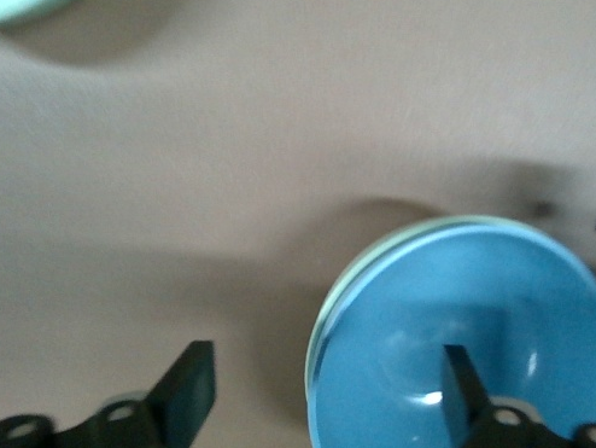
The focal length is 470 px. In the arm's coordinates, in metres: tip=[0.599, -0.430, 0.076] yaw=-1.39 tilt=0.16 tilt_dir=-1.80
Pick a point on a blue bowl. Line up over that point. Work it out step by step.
Blue bowl: pixel (483, 284)
Going straight down, the gripper lands at: (325, 360)
Gap right in the image ≈ 0.078 m
Gap up in the image ≈ 0.011 m
Image right, in the arm's axes = (cos(yaw), sin(yaw)) = (cos(-1.39), sin(-1.39)) = (0.180, -0.984)
Image up, in the arm's axes = (-sin(yaw), cos(yaw)) = (0.984, 0.180)
Move = gap right × image right + gap up × image up = 0.078 × (0.180, -0.984) + 0.011 × (0.984, 0.180) = (0.025, -0.075) m
Target = tip + move = (0.599, -0.430) + (0.025, -0.075) = (0.624, -0.505) m
Distance to move = √(0.025² + (-0.075)²) = 0.079 m
Already lined up (within 0.02 m)? 0.079 ≥ 0.02, so no
